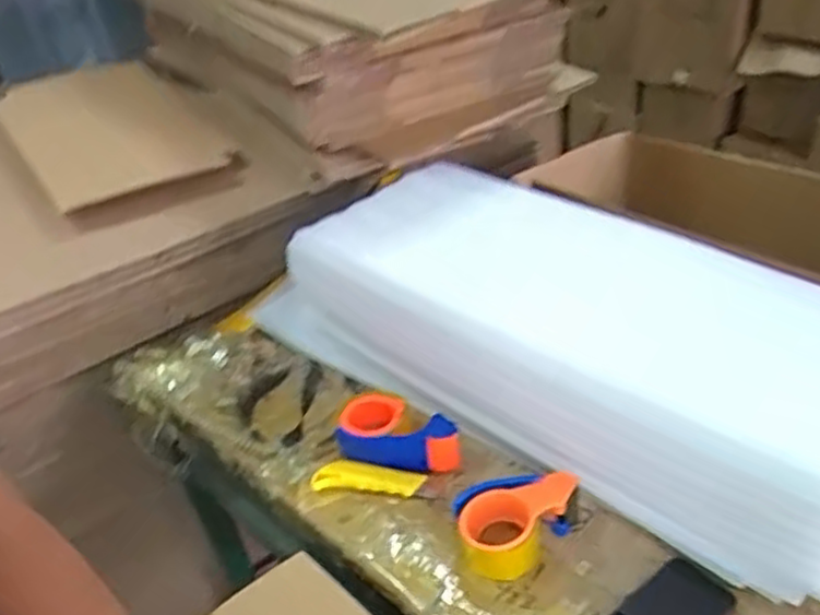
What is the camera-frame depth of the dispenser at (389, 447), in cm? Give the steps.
Edge pixels: (337, 420), (460, 447)
Physical size across the line of sight ~ 15.3 cm
Size in the image = sqrt((460 - 337)**2 + (447 - 420)**2) = 126 px
Focal length ~ 760 px
Depth = focal length * physical size / size in the image = 760 * 15.3 / 126 = 92.3 cm
